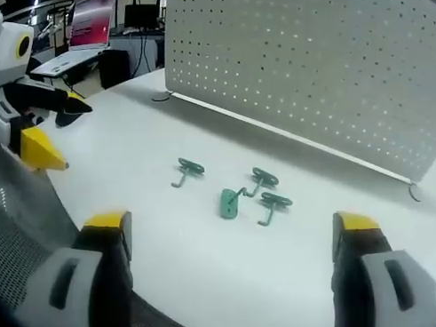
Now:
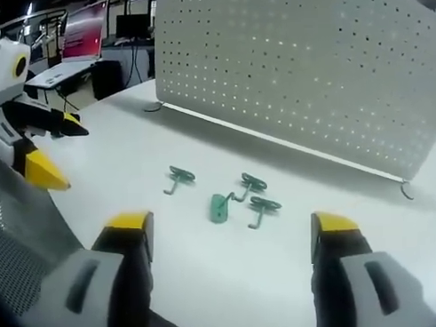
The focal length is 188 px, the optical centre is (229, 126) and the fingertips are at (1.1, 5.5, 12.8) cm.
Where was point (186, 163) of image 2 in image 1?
[195, 155]
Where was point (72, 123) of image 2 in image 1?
[76, 101]
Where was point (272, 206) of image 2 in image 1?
[283, 203]
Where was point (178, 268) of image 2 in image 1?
[185, 266]
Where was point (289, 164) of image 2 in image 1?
[301, 160]
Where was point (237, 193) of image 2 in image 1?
[248, 188]
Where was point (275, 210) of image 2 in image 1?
[286, 206]
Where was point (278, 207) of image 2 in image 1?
[289, 204]
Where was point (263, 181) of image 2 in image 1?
[275, 177]
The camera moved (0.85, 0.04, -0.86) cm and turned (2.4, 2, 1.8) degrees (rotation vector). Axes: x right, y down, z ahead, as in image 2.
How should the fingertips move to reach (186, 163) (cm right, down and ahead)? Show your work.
Match in image 1: (195, 155)
Lens distortion: small
Corrected for the turn = (195, 155) rotated by (-2.4, -2, -1.8) degrees = (189, 165)
Disparity in x = 189 - 186 = 3 px, too small to triangulate
Depth by eye ≈ 32.0 cm
Right of the camera ≈ -7.7 cm
Down from the camera ≈ 6.4 cm
Offset = (right, down, depth) - fingertips = (-7.7, 6.4, 32.0) - (1.1, 5.5, 12.8) = (-8.8, 0.9, 19.2) cm
Between the fingers? no
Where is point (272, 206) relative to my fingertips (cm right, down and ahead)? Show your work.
Match in image 1: (283, 203)
Lens distortion: small
Corrected for the turn = (283, 203) rotated by (-2.4, -2, -1.8) degrees = (279, 210)
Disparity in x = 279 - 272 = 7 px, too small to triangulate
Depth by eye ≈ 24.4 cm
Right of the camera ≈ 6.0 cm
Down from the camera ≈ 11.3 cm
Offset = (right, down, depth) - fingertips = (6.0, 11.3, 24.4) - (1.1, 5.5, 12.8) = (4.9, 5.8, 11.6) cm
Between the fingers? no
